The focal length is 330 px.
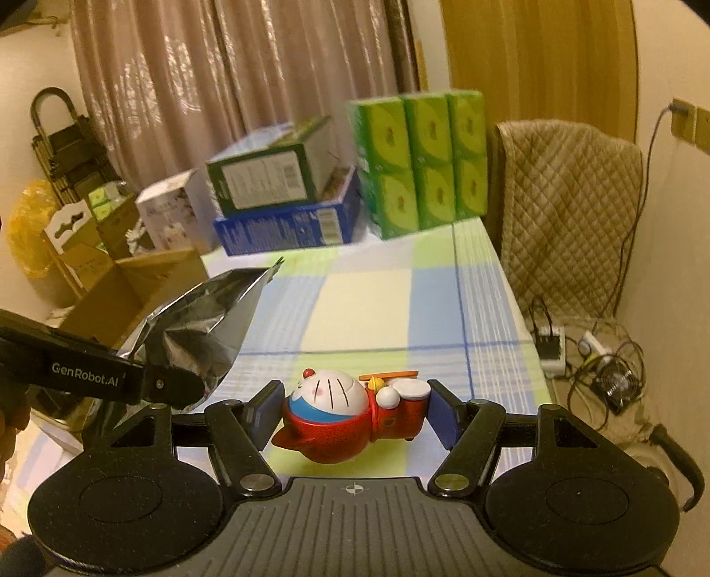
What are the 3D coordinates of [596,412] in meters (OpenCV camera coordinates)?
(0.546, 0.237, 0.574)

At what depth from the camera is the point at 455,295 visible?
1.579ft

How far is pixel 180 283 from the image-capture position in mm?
433

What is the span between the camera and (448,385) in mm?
368

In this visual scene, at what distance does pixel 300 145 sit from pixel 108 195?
1.315 meters

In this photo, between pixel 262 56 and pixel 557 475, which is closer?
pixel 557 475

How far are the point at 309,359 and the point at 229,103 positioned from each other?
1447 millimetres

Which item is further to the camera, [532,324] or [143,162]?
[143,162]

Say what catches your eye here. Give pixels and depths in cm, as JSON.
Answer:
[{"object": "dark green carton", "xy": [266, 177], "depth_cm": 56.1}, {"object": "quilted chair cover", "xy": [567, 213], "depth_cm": 64.1}, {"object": "blue carton", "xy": [289, 226], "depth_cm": 62.3}, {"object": "curtain", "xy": [244, 80], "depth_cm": 122.5}]

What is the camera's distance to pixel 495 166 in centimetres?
62.4

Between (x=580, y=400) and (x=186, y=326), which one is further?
(x=580, y=400)

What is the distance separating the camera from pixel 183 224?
2.158ft

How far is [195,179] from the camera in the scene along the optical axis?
64.7 centimetres

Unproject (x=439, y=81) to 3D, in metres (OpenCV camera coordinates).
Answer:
(0.210, -0.553, 0.655)

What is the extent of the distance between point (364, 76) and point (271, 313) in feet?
4.108

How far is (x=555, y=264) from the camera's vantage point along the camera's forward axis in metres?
0.722

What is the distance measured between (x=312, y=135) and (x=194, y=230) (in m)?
0.337

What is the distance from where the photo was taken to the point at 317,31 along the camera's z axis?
1086 millimetres
